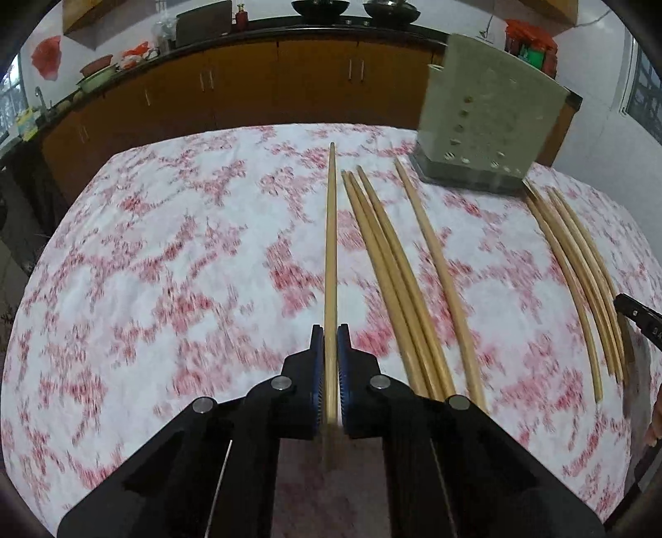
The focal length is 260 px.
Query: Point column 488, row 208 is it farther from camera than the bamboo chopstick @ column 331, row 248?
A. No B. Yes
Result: B
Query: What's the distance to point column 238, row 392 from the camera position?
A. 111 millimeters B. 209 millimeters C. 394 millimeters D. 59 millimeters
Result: A
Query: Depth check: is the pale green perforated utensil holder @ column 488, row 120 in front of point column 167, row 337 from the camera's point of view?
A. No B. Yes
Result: A
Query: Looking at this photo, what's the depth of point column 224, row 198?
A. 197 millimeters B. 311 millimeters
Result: A
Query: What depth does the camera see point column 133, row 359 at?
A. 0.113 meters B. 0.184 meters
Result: A
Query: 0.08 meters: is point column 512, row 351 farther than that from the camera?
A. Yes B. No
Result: A
